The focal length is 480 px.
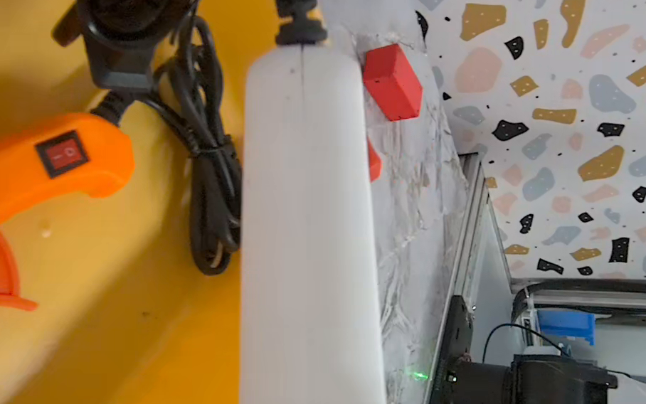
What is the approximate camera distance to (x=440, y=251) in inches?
20.45

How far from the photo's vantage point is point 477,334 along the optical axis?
2.022 ft

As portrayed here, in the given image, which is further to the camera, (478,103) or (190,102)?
(478,103)

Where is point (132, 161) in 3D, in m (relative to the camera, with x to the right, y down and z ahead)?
(-0.068, -0.013, 0.171)

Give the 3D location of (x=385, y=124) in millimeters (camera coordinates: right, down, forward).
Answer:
(54, -62, 418)

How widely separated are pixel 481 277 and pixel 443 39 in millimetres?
292

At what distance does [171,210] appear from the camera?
21.2cm

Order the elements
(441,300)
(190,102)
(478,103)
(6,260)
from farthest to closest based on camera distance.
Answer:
1. (478,103)
2. (441,300)
3. (190,102)
4. (6,260)

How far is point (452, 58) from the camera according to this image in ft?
1.92

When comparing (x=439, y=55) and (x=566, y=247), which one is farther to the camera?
(x=566, y=247)

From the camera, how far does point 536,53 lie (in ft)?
1.81

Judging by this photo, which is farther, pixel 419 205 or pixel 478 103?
pixel 478 103

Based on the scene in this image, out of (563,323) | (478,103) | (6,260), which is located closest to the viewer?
(6,260)

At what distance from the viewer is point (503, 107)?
1.993 feet

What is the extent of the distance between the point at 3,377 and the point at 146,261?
0.208 ft

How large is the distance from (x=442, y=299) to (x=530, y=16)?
301mm

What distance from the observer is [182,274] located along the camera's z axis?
0.22 m

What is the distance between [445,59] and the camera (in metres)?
0.59

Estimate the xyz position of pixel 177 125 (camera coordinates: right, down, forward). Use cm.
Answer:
(-6.3, -3.0, 20.8)

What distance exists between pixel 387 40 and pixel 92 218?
0.31 meters

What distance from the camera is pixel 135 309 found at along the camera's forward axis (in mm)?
194

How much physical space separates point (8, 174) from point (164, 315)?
91 mm
